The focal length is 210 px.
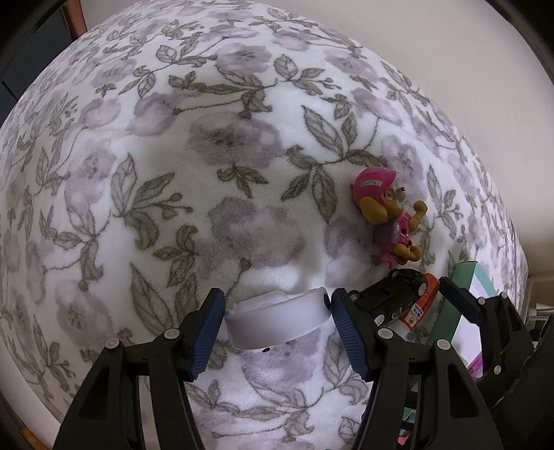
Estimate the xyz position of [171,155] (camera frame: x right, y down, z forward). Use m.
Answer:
(-0.081, -0.064, 0.141)

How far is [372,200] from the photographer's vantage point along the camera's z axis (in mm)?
136

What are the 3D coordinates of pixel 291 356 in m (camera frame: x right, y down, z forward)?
(0.011, 0.086, 0.137)

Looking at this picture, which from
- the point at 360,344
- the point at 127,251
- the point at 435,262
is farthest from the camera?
the point at 435,262

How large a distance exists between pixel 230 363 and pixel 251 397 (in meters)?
0.034

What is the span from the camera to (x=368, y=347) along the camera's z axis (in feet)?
0.214

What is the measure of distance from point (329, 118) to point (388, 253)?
0.429ft

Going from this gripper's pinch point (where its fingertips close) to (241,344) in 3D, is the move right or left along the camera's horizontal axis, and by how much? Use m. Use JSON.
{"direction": "left", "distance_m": 0.018}

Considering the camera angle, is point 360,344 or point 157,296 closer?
point 360,344

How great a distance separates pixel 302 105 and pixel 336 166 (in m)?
0.069

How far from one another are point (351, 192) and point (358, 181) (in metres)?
0.019

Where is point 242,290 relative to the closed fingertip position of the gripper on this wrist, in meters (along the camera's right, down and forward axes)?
(-0.022, 0.001, 0.007)

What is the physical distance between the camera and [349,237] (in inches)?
6.17

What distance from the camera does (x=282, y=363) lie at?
0.135 m

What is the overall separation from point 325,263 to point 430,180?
0.530 ft

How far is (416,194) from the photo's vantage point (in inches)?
6.97

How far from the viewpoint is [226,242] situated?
0.140 meters

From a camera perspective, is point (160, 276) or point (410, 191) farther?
point (410, 191)

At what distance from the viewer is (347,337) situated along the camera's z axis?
86mm

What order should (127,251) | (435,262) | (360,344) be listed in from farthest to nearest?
(435,262) > (127,251) > (360,344)

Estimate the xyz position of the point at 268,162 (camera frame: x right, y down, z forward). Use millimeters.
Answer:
(-6, -57, 154)

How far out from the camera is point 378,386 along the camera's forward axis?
45mm

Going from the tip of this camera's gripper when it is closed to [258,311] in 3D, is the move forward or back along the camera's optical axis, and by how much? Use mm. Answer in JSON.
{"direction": "back", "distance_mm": 34}

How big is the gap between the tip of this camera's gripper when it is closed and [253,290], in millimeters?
17

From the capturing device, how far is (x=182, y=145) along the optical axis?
0.144 meters

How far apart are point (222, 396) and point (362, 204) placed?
0.577 ft

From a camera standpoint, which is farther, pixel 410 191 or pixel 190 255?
pixel 410 191
